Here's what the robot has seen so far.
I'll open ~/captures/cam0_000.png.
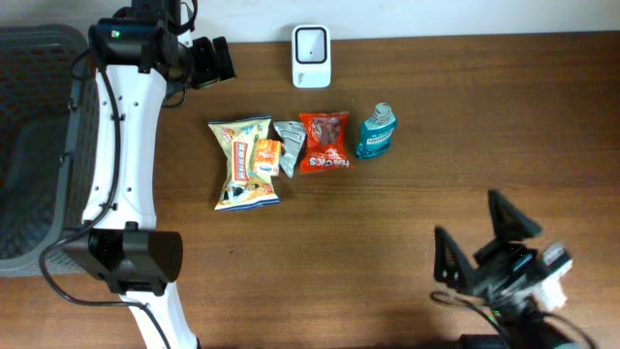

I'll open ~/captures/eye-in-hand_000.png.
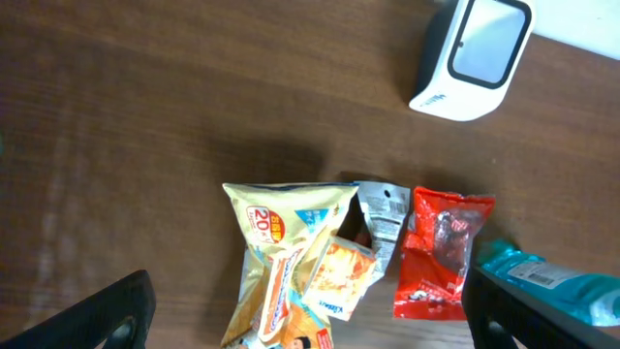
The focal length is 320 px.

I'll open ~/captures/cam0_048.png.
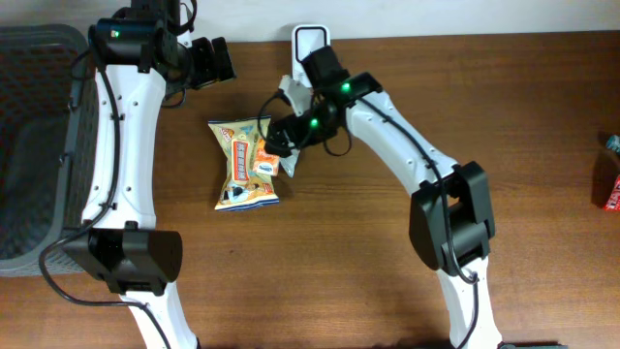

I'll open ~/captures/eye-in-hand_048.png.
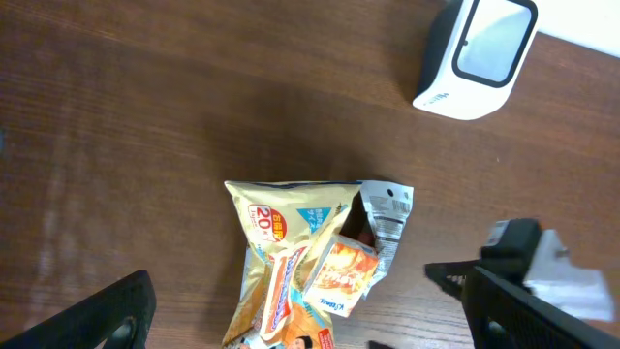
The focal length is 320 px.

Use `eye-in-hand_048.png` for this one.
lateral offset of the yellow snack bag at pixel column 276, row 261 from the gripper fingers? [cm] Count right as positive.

-3.0

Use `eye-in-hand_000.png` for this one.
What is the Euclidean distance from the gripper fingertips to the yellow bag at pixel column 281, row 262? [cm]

18.7

